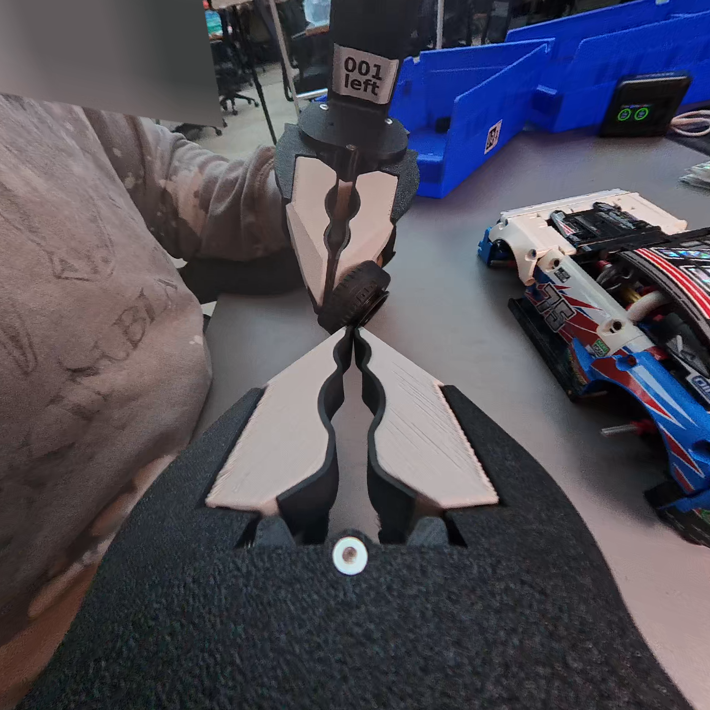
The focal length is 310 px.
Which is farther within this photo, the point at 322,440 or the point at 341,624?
the point at 322,440

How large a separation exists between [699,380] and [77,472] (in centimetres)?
31.4

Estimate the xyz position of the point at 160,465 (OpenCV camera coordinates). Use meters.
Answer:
(-0.128, 0.073, 0.199)

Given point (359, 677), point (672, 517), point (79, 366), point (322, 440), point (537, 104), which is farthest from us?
point (537, 104)

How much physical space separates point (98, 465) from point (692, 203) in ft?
1.80

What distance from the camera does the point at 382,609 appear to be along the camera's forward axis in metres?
0.04

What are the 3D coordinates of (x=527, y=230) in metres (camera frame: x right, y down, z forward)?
(0.134, -0.097, 0.240)

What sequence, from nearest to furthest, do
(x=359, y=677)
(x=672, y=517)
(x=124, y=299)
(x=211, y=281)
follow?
(x=359, y=677), (x=672, y=517), (x=124, y=299), (x=211, y=281)

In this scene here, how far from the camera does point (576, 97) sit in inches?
17.27

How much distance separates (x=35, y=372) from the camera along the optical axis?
0.497 ft

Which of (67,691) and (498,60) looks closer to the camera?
(67,691)

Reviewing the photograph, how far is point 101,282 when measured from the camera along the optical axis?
0.19 metres

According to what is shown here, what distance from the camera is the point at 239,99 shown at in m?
4.83

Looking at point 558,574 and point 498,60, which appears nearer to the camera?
point 558,574

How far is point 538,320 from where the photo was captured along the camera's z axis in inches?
9.41

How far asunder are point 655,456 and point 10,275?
341 millimetres

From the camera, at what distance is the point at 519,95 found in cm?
42.7

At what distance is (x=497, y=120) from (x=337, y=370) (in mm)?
481

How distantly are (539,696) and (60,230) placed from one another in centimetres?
25.7

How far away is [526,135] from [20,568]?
71.4 centimetres

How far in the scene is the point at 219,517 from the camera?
6.1cm

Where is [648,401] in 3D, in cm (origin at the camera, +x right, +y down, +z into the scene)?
(13.8, 2.2, 14.4)

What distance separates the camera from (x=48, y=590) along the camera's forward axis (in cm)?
16.2
